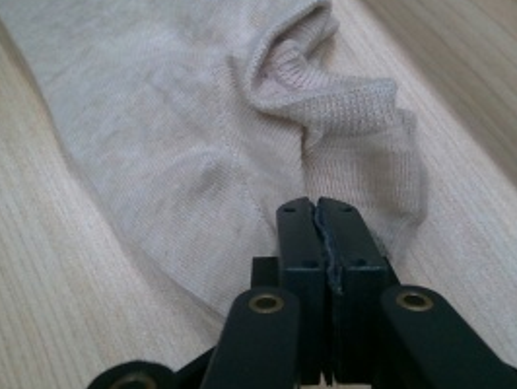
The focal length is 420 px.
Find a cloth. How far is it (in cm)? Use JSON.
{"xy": [212, 127], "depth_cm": 11.6}
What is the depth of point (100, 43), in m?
0.14
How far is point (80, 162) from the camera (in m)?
0.12
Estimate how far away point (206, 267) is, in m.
0.11
